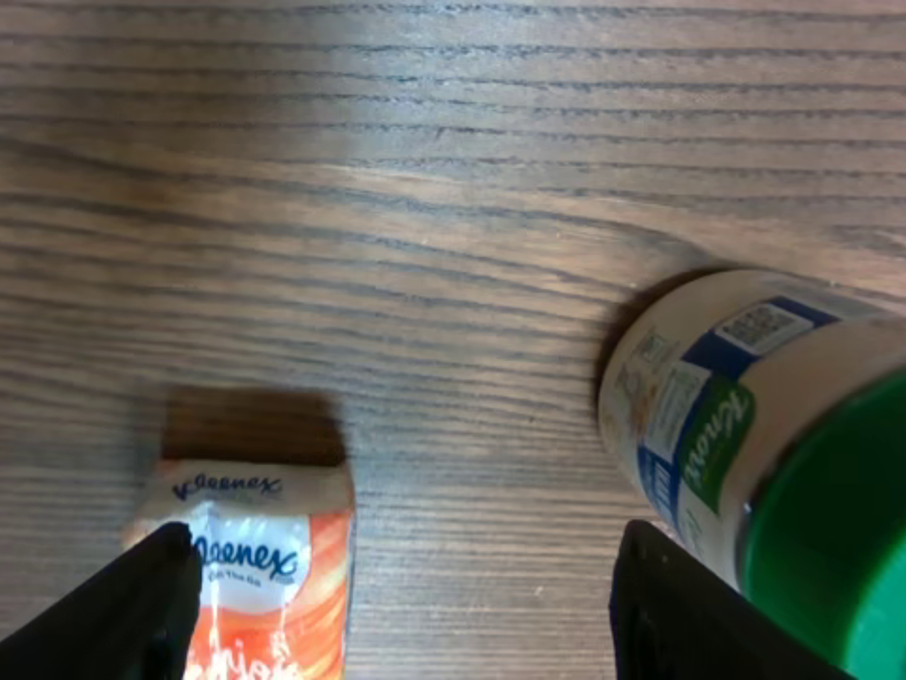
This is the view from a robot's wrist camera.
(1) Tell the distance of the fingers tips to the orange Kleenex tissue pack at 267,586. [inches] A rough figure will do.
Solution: 2
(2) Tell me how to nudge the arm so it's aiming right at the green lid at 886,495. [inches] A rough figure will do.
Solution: 3 right, 0 up
